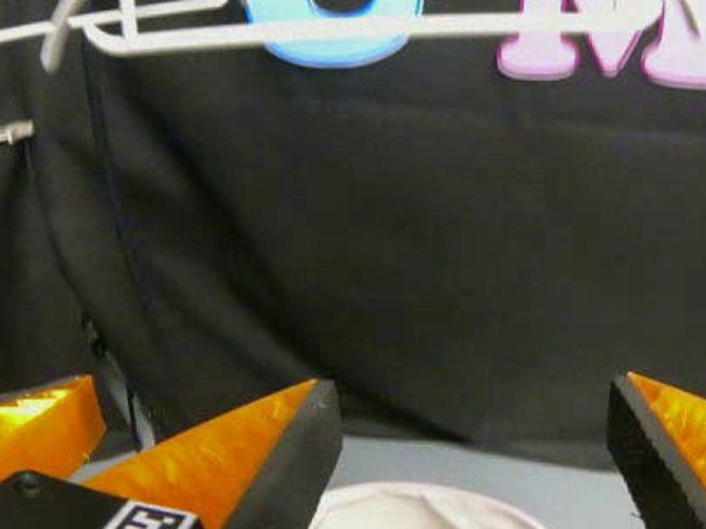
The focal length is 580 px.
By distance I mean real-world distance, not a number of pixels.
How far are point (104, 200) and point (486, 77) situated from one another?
0.773 meters

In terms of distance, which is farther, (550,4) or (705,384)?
(705,384)

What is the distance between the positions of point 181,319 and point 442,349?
558 millimetres

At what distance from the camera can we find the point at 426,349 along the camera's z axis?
3.306ft

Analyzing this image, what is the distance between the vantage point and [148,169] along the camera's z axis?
98.2 cm

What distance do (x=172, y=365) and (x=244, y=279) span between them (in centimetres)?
38.3

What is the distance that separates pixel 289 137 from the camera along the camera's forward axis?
0.842 meters

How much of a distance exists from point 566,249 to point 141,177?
2.505 ft

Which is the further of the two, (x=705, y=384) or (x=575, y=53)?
(x=705, y=384)

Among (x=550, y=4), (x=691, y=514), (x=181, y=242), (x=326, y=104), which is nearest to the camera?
(x=691, y=514)

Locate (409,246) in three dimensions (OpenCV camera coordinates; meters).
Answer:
(0.088, -0.033, 0.889)

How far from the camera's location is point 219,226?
1.027 m

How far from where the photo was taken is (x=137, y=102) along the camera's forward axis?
908 mm

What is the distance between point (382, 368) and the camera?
106.8 cm

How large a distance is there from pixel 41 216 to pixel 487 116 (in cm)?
90.3

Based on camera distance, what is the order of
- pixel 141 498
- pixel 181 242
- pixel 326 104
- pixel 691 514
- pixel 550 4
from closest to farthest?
pixel 691 514 < pixel 141 498 < pixel 550 4 < pixel 326 104 < pixel 181 242

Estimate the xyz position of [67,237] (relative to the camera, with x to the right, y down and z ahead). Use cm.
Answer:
(-60.6, -2.9, 108.0)

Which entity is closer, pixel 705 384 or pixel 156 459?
pixel 156 459

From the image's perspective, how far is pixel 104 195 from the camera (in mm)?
1030

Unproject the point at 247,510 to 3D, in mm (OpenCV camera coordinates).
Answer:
(-23, 56, 101)

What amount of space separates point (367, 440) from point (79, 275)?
79.3 centimetres

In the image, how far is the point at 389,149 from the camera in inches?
31.71

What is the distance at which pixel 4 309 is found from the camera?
44.80 inches
